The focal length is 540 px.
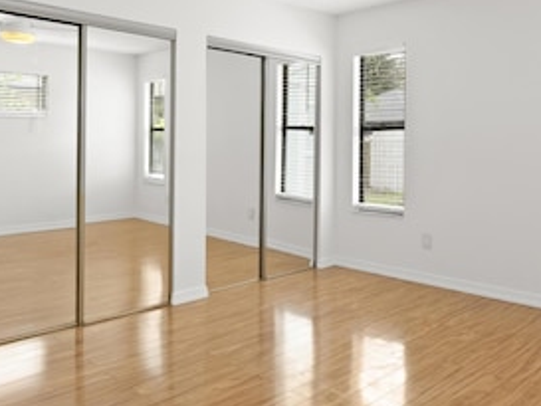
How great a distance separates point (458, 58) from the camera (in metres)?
4.33

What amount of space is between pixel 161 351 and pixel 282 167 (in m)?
2.18

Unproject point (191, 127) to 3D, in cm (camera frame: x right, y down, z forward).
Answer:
(-58, -62, 452)

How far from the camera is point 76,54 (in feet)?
13.3

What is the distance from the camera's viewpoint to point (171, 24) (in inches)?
171

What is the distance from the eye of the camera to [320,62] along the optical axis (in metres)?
5.31

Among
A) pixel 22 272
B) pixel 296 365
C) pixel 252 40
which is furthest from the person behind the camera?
pixel 252 40

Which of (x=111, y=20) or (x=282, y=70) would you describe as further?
(x=282, y=70)

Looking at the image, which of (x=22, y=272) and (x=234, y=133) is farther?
(x=234, y=133)

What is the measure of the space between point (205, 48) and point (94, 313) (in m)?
2.13

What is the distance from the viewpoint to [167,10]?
4.33 m

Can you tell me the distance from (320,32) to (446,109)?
62.9 inches

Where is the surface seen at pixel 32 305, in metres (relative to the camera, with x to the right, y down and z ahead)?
(-1.47, 0.64, 4.12)

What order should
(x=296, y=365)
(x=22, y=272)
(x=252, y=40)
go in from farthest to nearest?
(x=252, y=40) > (x=22, y=272) > (x=296, y=365)

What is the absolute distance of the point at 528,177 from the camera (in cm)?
392

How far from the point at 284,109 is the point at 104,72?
65.7 inches

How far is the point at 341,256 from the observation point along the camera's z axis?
220 inches

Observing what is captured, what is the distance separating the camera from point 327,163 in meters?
5.47

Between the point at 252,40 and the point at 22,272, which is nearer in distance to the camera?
the point at 22,272

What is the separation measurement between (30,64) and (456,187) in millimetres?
3268

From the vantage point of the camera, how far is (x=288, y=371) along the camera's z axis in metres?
3.14

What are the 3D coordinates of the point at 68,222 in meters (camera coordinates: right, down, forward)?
(-1.31, 0.10, 4.21)

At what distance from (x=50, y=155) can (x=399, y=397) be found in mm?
2833
